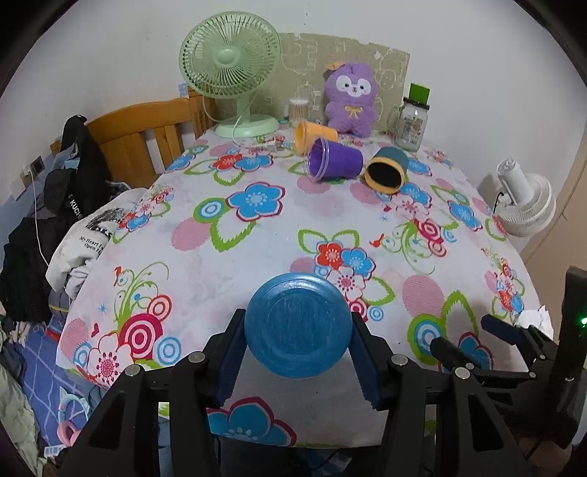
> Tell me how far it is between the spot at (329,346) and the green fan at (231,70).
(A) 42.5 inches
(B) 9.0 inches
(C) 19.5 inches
C
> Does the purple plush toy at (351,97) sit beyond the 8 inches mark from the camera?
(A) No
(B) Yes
B
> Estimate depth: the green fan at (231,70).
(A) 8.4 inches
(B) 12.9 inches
B
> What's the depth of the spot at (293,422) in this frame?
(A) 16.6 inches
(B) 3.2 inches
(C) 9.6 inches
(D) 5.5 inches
D
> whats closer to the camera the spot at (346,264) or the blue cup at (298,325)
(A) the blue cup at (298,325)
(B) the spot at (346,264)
A
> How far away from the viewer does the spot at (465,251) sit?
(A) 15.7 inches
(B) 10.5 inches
B
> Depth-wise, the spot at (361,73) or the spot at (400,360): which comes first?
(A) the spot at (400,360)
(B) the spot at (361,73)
A
